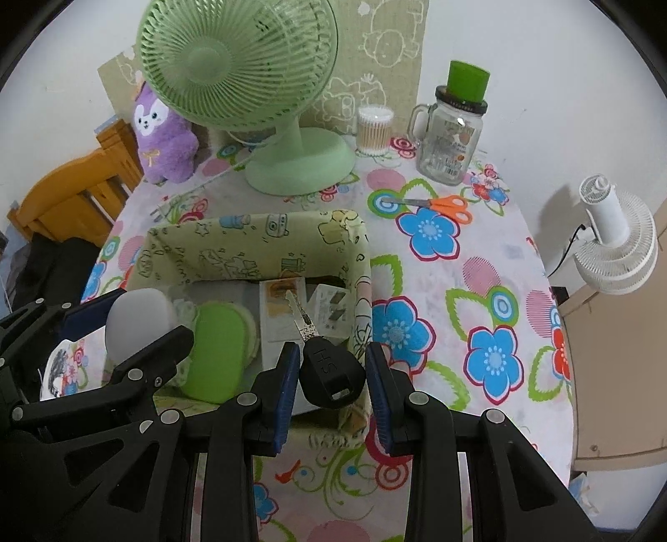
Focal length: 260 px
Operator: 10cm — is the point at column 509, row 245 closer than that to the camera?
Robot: Nope.
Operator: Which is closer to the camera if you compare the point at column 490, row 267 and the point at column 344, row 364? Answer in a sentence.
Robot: Between the point at column 490, row 267 and the point at column 344, row 364, the one more in the foreground is the point at column 344, row 364.
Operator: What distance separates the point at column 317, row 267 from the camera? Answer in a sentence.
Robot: Relative to the camera, the point at column 317, row 267 sits at a depth of 22.7cm.
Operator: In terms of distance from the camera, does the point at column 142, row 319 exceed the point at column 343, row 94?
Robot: Nope.
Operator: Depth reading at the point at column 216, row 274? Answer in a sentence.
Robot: In camera coordinates, the point at column 216, row 274 has a depth of 23.8cm.
